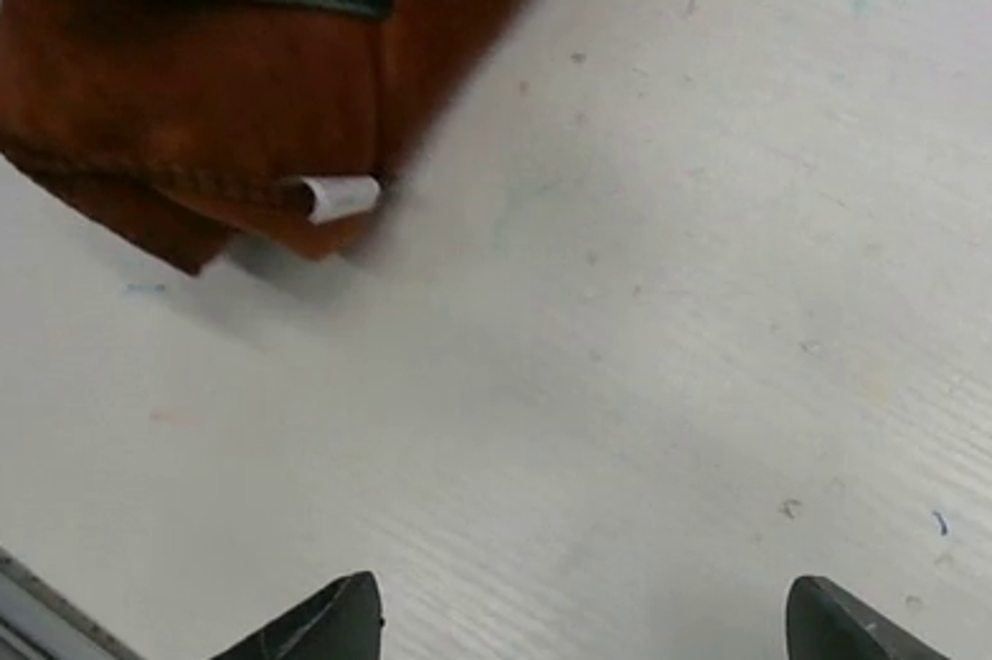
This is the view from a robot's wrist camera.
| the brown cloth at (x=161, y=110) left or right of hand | left |
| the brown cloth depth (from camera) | 20 cm |
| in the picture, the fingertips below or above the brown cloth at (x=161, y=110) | below |
